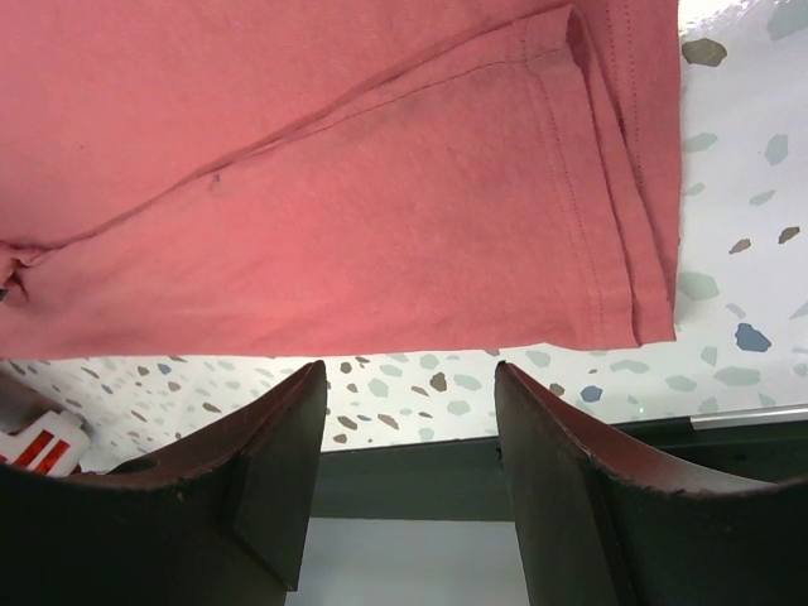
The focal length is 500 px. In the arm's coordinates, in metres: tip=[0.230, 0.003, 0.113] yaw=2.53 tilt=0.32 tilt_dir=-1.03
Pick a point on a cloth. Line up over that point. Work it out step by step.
Cloth: at (248, 177)
Going straight down, the gripper lands at: (479, 200)
Offset right in the image ≈ -0.120 m
Offset up in the image ≈ -0.007 m (measured parallel to the ground, though from here the point appears above the landing spot)
Image right, in the arm's axes = (cos(yaw), sin(yaw)) = (cos(2.53), sin(2.53)) = (-0.819, 0.574)
Image up, in the arm's axes = (-sin(yaw), cos(yaw)) = (-0.574, -0.819)
Move = offset right · image right + offset up · image up = -0.120 · (-0.819, 0.574) + (-0.007) · (-0.574, -0.819) = (0.102, -0.063) m
Target = tip + move = (0.230, 0.003) + (0.102, -0.063) = (0.332, -0.060) m
Length of the move = √(0.102² + (-0.063)²) = 0.120 m
Lined up to begin with (within 0.02 m)? 0.120 ≥ 0.02, so no
